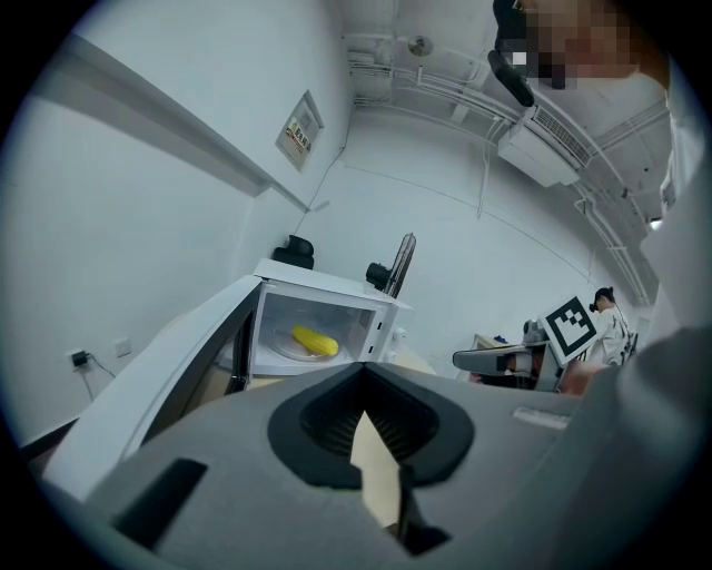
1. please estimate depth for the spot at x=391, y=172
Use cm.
Roughly 163.7 cm.
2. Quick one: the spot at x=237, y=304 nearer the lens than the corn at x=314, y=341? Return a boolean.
true
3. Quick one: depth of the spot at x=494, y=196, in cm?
Approximately 154.7 cm.
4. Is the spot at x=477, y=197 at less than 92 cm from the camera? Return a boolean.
false
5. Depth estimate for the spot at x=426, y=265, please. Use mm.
I'd say 1691 mm.
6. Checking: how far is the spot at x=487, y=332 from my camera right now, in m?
The camera is 1.705 m from the spot at x=487, y=332.
